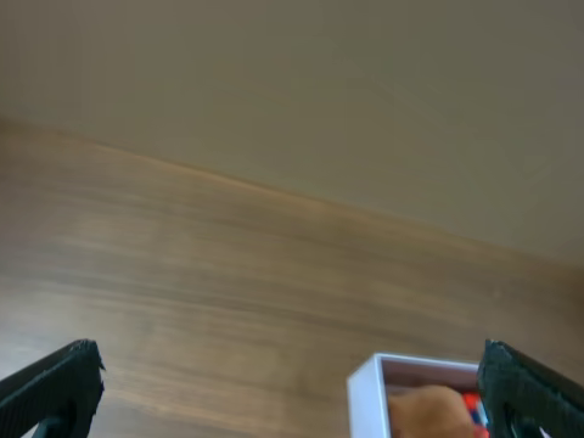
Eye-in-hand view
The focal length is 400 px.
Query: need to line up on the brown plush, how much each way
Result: Right: 0.146 m, then down: 0.298 m
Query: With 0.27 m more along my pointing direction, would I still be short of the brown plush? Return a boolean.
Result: False
